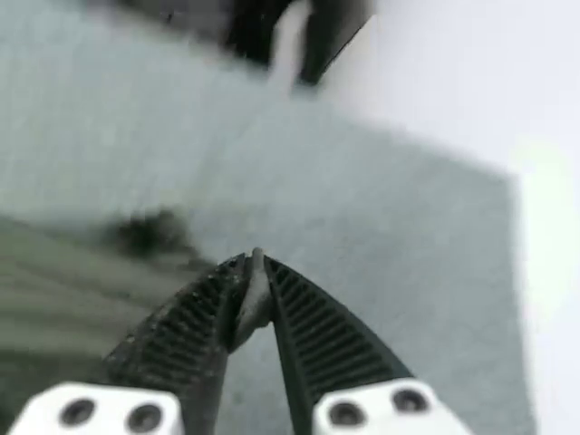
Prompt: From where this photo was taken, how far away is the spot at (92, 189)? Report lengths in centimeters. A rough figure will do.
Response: 33

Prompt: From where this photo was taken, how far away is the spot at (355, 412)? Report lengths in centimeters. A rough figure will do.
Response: 8

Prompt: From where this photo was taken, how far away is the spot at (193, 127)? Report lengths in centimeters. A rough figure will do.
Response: 38

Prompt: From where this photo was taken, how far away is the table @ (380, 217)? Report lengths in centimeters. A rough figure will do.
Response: 43

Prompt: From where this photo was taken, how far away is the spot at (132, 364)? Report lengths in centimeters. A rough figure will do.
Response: 9

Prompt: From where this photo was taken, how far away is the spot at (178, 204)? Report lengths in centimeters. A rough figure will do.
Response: 36

